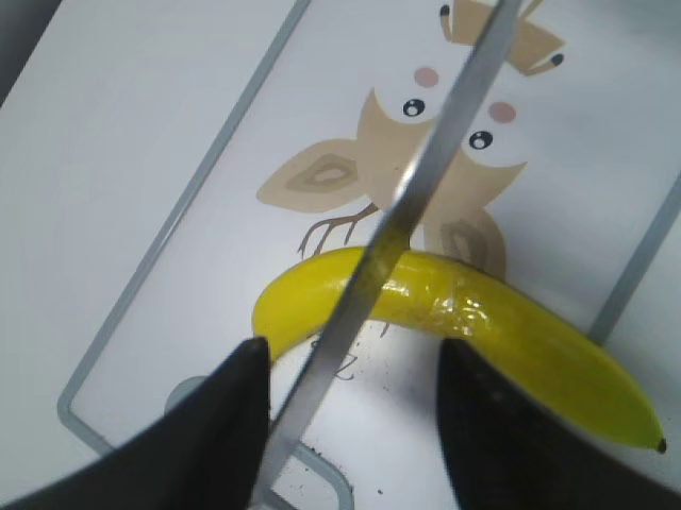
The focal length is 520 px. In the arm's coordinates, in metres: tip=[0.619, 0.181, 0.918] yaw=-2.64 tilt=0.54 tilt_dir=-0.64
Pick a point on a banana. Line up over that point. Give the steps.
Banana: at (433, 294)
Going straight down, the gripper lands at: (417, 333)
Error right in the image ≈ 0.011 m
Error up in the image ≈ 0.020 m
Image right, in the arm's axes = (cos(yaw), sin(yaw)) = (cos(-2.64), sin(-2.64)) = (-0.877, -0.481)
Image up, in the arm's axes = (-sin(yaw), cos(yaw)) = (0.481, -0.877)
Move = error right * image right + error up * image up = 0.011 * (-0.877, -0.481) + 0.020 * (0.481, -0.877) = (0.000, -0.023) m
Target = tip + move = (0.619, 0.181) + (0.000, -0.023) = (0.619, 0.158) m
Distance to move = sqrt(0.000^2 + (-0.023)^2) = 0.023 m
Already lined up (within 0.02 m)? 0.023 >= 0.02, so no
